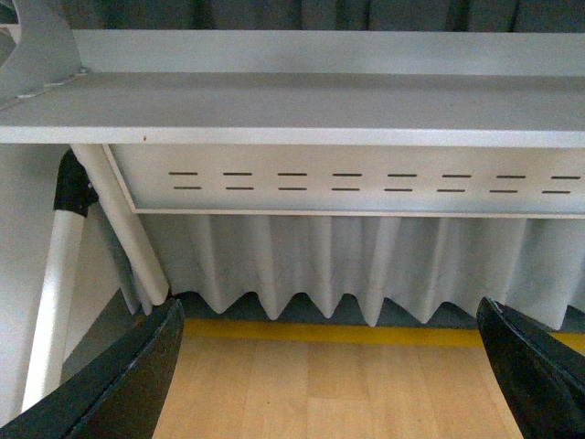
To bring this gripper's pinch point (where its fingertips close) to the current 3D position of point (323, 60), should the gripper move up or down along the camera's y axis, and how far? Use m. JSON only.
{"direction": "up", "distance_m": 0.261}

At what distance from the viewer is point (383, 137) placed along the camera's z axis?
36.0 cm

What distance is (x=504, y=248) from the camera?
66.7 cm

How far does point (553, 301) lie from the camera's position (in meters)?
0.691

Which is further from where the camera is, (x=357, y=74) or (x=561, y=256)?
(x=561, y=256)

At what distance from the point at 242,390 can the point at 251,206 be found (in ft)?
1.198

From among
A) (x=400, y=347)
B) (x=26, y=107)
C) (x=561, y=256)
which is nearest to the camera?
(x=26, y=107)

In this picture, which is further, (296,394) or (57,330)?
(296,394)

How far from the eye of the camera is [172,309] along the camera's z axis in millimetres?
93

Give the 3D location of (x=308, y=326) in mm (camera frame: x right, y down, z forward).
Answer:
(38, 235, 849)

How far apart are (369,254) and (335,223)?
0.099m

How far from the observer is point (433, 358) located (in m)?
0.769

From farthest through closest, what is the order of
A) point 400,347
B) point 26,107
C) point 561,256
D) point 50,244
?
point 400,347 > point 561,256 > point 50,244 > point 26,107

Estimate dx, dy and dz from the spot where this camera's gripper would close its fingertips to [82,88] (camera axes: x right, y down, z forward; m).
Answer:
(-0.281, -0.199, 0.368)

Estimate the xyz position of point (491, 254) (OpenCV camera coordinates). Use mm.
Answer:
(373, 56, 680)

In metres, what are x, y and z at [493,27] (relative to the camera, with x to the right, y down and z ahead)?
(0.296, -0.290, 0.532)

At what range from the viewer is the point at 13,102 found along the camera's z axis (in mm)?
419

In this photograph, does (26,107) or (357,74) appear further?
(357,74)

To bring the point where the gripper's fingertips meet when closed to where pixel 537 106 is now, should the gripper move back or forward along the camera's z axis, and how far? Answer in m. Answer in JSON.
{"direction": "forward", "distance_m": 0.342}

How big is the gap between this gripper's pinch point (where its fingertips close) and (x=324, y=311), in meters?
0.697

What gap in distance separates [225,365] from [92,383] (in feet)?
2.440

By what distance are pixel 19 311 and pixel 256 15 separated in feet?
1.793

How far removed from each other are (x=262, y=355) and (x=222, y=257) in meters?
0.229

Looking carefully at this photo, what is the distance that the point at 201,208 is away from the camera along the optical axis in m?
0.612

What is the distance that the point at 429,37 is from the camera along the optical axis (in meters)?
0.515

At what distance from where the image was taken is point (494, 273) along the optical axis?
2.230 feet

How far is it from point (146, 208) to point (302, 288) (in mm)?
367
